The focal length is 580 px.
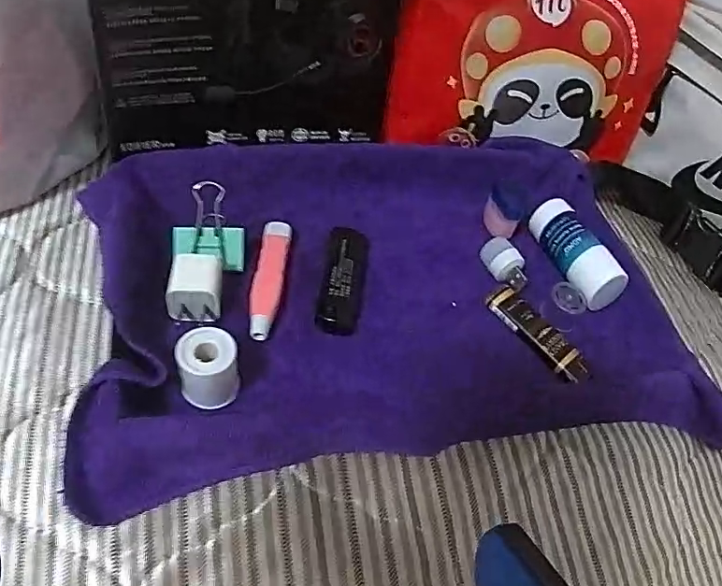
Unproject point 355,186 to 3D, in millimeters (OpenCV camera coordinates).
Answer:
(-2, -74, 398)

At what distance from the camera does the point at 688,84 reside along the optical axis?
1.370ft

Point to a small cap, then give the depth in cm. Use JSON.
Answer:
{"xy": [502, 255], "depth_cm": 35.9}

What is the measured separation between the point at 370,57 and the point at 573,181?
0.174 m

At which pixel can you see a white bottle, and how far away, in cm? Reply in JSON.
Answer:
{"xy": [577, 252], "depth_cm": 36.3}

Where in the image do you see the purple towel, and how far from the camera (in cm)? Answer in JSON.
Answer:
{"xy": [397, 407], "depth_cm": 28.4}

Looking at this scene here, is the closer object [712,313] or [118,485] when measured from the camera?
[118,485]

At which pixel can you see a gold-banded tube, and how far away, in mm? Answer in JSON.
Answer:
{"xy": [538, 332], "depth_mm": 334}

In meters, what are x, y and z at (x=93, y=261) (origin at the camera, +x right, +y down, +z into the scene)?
(-0.168, -0.023, 0.337)

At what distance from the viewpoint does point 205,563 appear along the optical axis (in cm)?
22.8

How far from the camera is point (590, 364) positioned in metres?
0.339

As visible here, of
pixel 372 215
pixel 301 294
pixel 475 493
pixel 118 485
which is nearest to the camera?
pixel 118 485

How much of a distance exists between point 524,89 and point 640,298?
0.566ft

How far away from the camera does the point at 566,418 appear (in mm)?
296

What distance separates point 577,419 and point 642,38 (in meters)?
0.306

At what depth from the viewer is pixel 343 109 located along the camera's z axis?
0.418 m

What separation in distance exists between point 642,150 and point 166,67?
0.406m

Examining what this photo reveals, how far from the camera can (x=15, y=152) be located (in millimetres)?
314

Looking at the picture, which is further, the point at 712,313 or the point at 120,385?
the point at 712,313

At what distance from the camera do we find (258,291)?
31.8 cm

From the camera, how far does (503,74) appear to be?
1.299 ft
